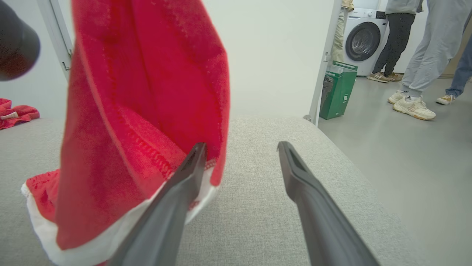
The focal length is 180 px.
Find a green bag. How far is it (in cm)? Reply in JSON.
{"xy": [341, 71], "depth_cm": 127.3}
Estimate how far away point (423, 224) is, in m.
0.706
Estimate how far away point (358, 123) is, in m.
1.398
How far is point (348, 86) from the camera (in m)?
1.361
